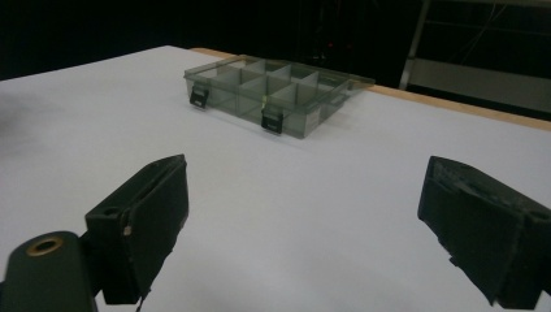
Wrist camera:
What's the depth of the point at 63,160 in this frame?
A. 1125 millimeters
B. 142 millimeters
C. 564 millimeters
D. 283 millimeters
D
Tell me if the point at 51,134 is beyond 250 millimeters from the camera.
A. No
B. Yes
B
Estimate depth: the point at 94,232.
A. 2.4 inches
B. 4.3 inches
A
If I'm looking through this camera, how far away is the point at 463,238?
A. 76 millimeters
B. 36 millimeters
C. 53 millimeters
A
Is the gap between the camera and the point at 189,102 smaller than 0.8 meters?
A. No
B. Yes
B
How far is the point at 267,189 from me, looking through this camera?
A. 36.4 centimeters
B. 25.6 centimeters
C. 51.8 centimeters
B
